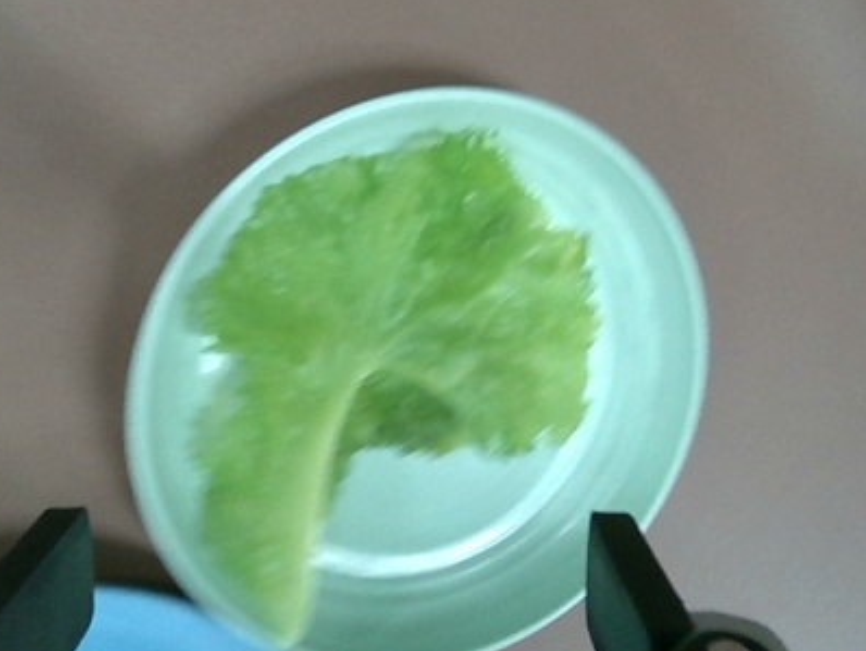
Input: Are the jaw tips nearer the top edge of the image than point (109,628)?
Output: yes
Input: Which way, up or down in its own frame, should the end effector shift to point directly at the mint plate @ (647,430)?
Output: down
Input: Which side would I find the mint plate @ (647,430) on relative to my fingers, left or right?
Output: right
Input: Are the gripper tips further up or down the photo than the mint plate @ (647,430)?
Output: down
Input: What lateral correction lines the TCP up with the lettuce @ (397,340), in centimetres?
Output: right 1.2
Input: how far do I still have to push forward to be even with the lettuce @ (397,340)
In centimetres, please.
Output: 11.1
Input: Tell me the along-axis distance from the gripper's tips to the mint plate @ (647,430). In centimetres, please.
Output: 14.8
